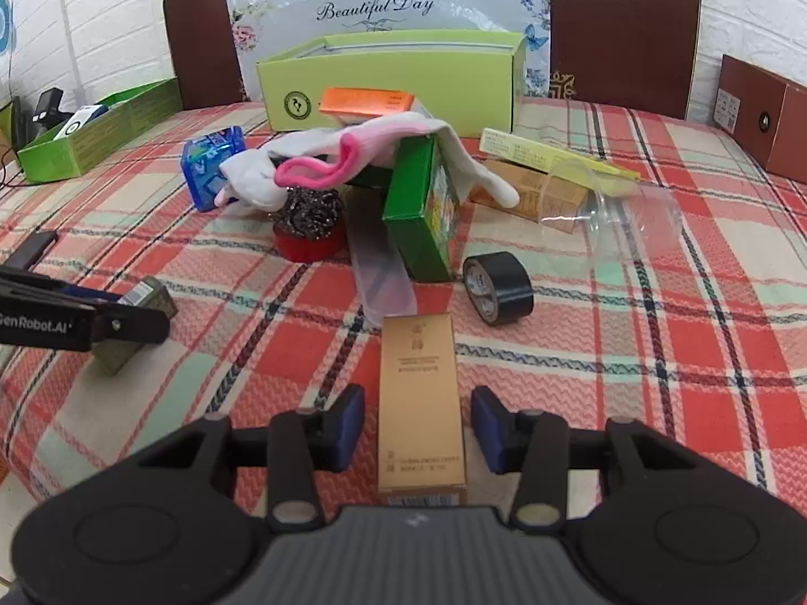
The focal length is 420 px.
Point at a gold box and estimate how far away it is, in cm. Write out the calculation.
Position in the image: (419, 411)
Endpoints: (378, 408), (460, 408)
Apparent size = 460 − 378 = 82 px
Actual size ≈ 2.7 cm
Distance = focal length × actual size ÷ apparent size = 420 × 2.7 ÷ 82 = 13.8 cm
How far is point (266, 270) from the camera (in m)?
0.250
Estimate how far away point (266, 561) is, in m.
0.045
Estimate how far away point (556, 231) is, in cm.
26.7
